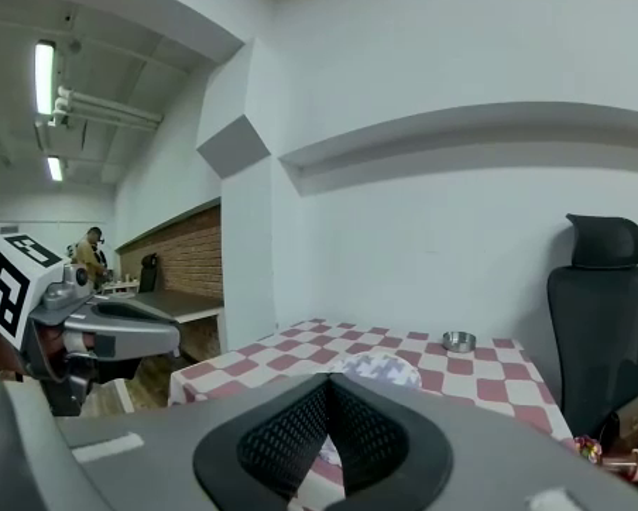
Prompt: Report the depth value at the surface at 455,366.
a. 13.2 cm
b. 7.4 cm
c. 42.1 cm
d. 23.6 cm
Response: c

Prompt: Let me know the depth of the surface at 318,333.
a. 146.9 cm
b. 72.6 cm
Response: b

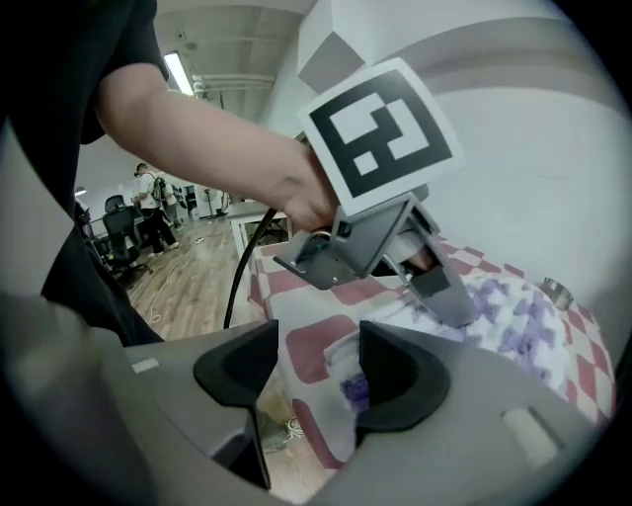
Prompt: Report the depth value at the surface at 403,138.
a. 12.0 cm
b. 21.9 cm
c. 6.6 cm
d. 3.6 cm
Response: c

Prompt: Let me know the depth of the surface at 235,220.
a. 60.3 cm
b. 98.5 cm
Response: b

